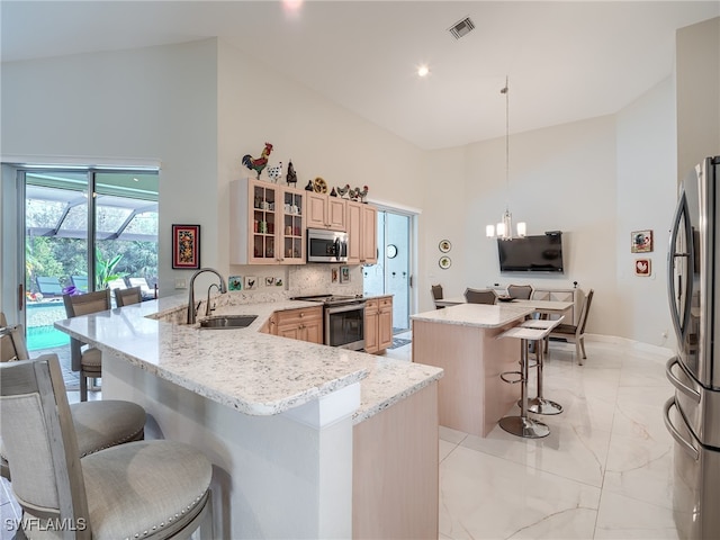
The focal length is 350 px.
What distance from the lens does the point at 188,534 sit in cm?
102

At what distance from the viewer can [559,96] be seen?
523cm

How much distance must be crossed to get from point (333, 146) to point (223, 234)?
7.68 ft

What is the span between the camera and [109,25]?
3213 mm

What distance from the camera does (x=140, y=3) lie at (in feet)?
9.84

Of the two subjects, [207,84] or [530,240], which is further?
[530,240]

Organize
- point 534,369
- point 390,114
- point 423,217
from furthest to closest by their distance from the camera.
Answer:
point 423,217
point 390,114
point 534,369

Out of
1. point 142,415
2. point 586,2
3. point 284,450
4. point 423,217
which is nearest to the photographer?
point 284,450

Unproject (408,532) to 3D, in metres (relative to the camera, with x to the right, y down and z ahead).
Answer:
(0.18, 0.94, 1.26)

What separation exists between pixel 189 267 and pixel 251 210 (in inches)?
34.9

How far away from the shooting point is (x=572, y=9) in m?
3.37

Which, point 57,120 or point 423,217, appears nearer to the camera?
point 57,120

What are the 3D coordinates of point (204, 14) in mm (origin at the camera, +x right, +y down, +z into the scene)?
(-1443, -2371, 3250)

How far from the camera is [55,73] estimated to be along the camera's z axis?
352cm

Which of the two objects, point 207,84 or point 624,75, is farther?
point 624,75

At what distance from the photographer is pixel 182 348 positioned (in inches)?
50.8

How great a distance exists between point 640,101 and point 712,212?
531cm

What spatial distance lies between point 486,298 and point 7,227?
532 centimetres

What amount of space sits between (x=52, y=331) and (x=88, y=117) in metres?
2.34

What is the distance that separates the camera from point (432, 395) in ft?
4.41

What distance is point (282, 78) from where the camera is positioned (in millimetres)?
4445

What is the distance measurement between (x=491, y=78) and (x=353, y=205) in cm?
246

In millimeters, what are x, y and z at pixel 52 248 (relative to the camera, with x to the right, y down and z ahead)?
(-3297, -235, 3760)
